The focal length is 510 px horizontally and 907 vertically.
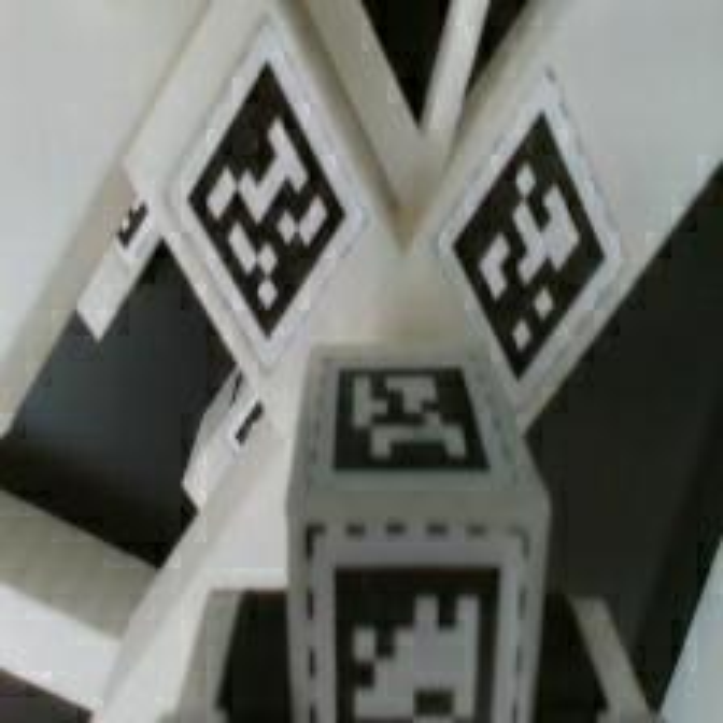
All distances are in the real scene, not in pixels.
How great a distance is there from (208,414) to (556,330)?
138mm

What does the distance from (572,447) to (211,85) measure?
6.43 inches

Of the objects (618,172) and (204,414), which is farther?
(204,414)

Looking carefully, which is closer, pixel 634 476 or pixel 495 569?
pixel 495 569

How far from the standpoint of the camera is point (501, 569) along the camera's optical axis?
0.060 m

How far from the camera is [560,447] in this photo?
0.668 feet

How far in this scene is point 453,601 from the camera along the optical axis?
0.061 meters

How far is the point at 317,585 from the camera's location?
6.1 centimetres

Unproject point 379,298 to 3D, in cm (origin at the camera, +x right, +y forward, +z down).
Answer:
(0.3, 10.1, -0.6)

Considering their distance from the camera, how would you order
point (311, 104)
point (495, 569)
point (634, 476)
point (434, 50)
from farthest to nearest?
point (634, 476)
point (434, 50)
point (311, 104)
point (495, 569)

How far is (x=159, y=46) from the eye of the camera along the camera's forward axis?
9.0cm

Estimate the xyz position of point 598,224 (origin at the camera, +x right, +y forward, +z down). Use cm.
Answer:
(4.6, 10.0, -1.5)

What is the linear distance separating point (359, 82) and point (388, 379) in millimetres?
44

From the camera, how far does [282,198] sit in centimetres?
9.7

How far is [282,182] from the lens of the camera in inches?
3.81

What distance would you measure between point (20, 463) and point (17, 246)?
136 mm

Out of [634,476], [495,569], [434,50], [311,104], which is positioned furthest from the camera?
[634,476]

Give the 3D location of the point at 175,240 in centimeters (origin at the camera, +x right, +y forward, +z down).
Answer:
(-3.6, 9.7, -1.2)

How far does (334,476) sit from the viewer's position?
0.200 ft

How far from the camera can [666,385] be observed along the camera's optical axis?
0.199m

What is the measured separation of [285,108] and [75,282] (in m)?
0.055
